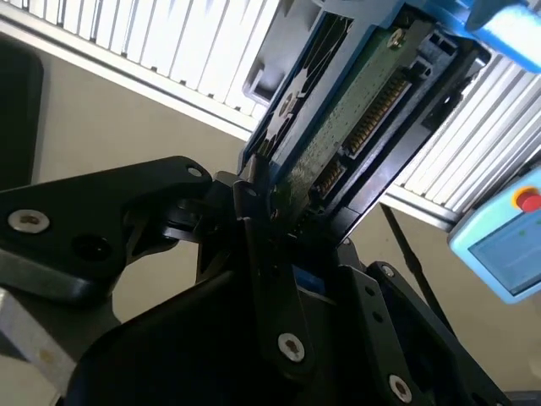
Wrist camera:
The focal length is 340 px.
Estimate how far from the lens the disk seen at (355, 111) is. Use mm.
104
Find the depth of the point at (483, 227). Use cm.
50.6
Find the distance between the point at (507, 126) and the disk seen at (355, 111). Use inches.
18.8
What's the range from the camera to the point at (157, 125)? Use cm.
132.5
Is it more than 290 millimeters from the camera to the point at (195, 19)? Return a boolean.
true
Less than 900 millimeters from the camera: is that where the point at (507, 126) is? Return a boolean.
true
